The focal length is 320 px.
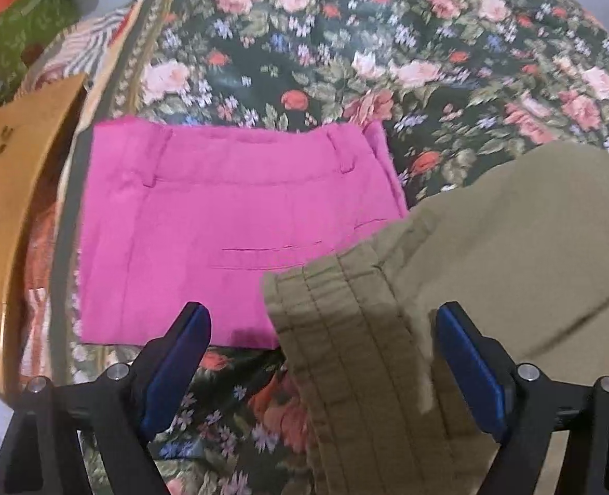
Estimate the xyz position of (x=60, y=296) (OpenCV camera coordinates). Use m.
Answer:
(-0.187, 0.042, 0.190)

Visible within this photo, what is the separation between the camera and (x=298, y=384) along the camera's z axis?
0.118 m

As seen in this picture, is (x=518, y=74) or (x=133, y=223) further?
(x=518, y=74)

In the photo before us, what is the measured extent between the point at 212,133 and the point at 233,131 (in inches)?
0.72

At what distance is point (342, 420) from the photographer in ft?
0.356

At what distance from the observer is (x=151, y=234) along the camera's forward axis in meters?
0.201

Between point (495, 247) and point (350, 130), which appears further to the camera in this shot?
point (350, 130)

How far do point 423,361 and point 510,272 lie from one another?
50mm

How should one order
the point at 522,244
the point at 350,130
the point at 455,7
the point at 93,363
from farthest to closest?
1. the point at 455,7
2. the point at 350,130
3. the point at 93,363
4. the point at 522,244

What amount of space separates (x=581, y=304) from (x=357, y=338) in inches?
3.79

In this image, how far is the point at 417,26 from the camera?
28.9 cm

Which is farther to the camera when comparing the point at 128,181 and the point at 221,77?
the point at 221,77

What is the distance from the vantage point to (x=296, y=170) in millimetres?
240

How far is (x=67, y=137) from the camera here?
0.333 metres

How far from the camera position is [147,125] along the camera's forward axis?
0.221 metres

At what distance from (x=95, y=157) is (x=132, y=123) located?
4.3 cm

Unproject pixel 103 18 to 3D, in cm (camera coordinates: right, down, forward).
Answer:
(-46.2, -48.9, 46.3)

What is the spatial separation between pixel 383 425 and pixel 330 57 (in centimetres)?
32.7

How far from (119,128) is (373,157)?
0.689 feet

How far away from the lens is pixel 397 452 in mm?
97

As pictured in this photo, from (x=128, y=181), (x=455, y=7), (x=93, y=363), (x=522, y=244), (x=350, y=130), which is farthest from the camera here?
(x=455, y=7)

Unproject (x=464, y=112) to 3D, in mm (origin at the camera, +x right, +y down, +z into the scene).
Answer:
(115, -96, 194)

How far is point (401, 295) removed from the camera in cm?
11.9
